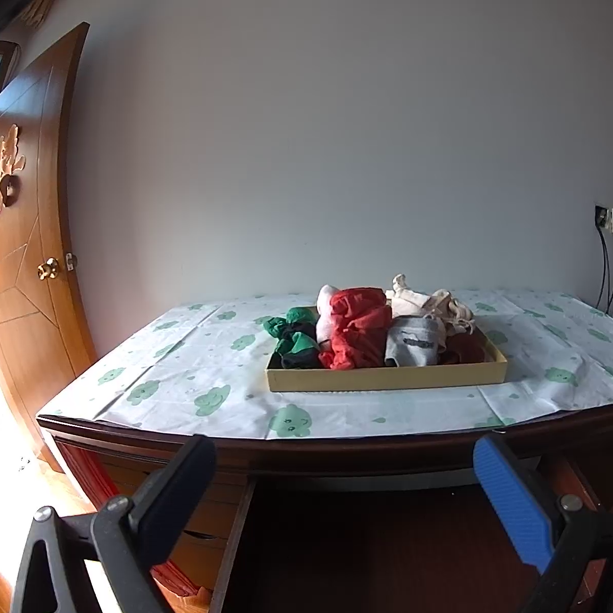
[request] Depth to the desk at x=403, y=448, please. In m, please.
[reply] 0.289 metres
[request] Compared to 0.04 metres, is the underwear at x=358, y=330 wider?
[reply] yes
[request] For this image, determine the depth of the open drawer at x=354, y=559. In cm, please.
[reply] 30.7 centimetres
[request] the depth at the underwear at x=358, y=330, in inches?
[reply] 15.6 inches
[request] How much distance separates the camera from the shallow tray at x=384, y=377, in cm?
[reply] 36.9 centimetres
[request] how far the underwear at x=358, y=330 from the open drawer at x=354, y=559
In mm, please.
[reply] 285 millimetres
